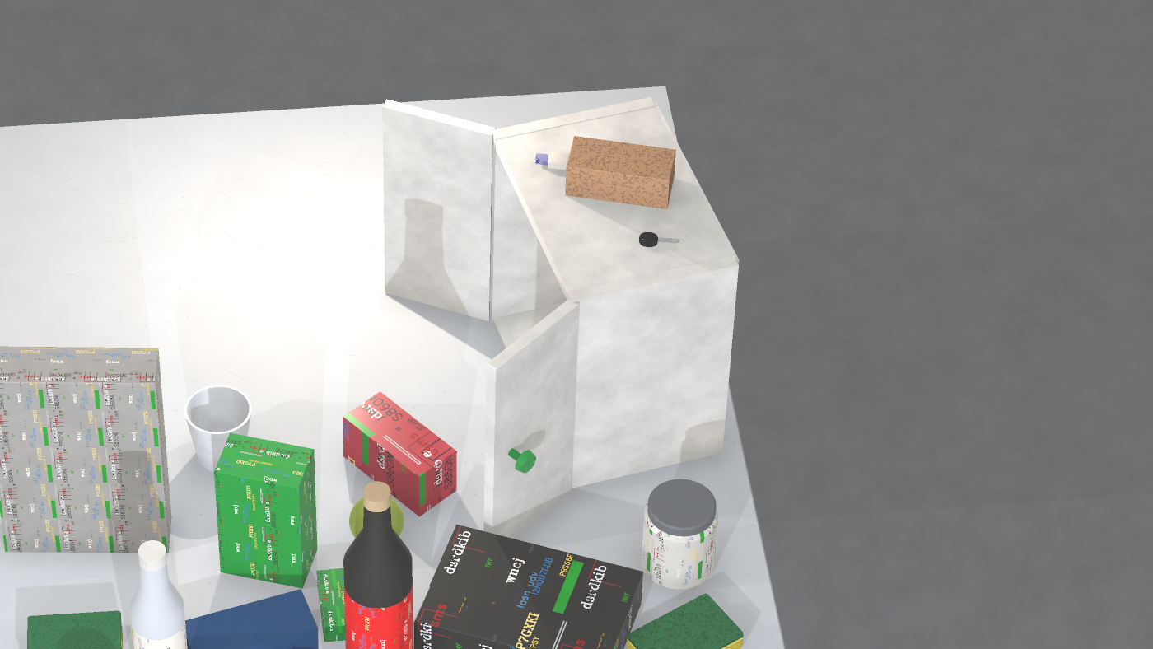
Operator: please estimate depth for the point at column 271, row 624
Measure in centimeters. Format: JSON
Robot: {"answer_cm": 407}
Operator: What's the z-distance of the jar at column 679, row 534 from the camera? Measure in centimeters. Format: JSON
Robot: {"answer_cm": 411}
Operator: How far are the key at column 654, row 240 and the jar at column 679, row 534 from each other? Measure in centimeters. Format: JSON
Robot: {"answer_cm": 34}
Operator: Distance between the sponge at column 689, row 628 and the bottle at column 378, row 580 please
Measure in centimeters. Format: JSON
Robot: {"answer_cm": 40}
